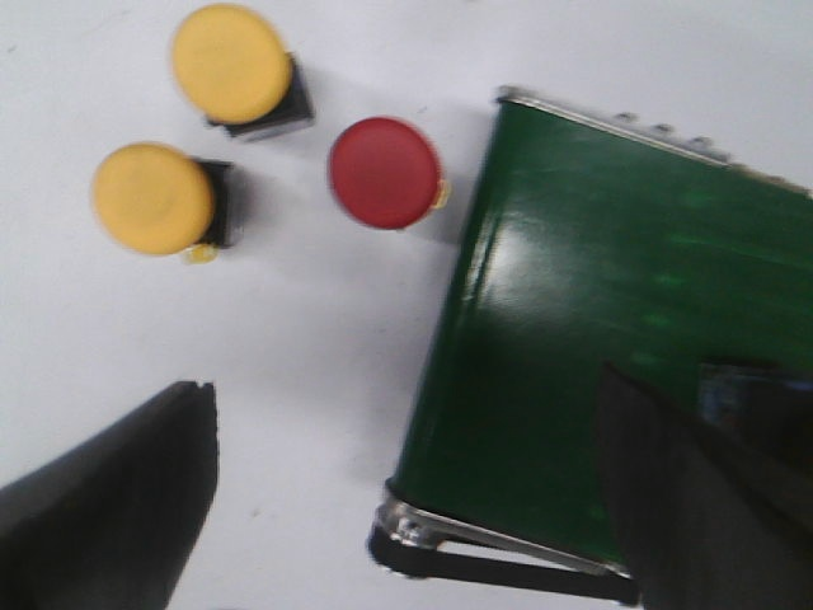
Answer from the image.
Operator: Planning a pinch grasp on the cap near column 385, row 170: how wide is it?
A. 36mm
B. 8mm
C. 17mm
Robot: A.
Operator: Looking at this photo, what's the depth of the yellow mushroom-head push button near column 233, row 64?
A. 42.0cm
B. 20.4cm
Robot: B.
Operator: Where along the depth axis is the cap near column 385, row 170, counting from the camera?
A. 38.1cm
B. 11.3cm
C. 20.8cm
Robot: C.
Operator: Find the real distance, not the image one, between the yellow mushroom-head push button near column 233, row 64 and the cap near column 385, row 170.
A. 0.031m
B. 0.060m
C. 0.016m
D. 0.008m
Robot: B.
